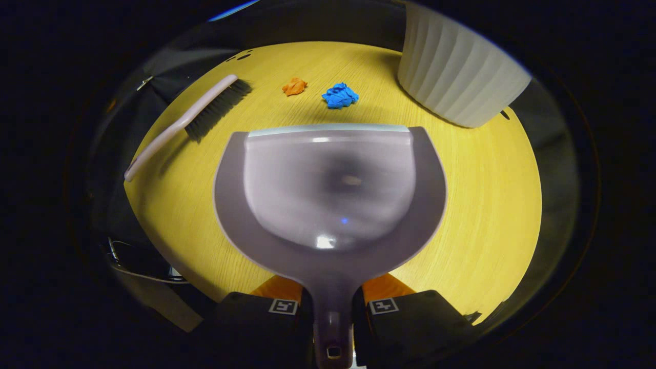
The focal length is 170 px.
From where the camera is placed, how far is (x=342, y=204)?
145 mm

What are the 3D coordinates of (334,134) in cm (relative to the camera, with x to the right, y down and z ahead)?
(0.6, -6.1, 15.3)

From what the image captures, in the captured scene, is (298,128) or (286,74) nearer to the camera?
(298,128)

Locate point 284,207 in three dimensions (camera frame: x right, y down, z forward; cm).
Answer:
(-4.1, 1.9, 14.5)

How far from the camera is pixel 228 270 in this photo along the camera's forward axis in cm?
13.4

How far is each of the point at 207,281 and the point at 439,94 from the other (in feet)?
1.265

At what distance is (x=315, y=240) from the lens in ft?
0.455

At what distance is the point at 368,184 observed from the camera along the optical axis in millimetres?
147

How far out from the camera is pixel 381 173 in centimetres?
14.8

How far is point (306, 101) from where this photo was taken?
0.183 metres

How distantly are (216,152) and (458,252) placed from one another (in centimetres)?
32.4

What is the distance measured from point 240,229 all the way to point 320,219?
7.0cm

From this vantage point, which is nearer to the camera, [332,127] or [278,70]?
[332,127]

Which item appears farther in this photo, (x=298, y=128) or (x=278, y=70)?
(x=278, y=70)

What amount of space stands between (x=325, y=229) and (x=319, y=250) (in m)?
0.023

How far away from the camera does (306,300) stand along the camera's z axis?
7.6 cm

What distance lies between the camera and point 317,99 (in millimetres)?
183

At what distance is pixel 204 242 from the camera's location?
0.143m

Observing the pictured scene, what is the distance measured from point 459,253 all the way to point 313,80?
12.79 inches

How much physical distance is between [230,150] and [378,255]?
0.554 feet

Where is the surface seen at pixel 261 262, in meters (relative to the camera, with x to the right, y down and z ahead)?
(-0.047, 0.058, 0.097)
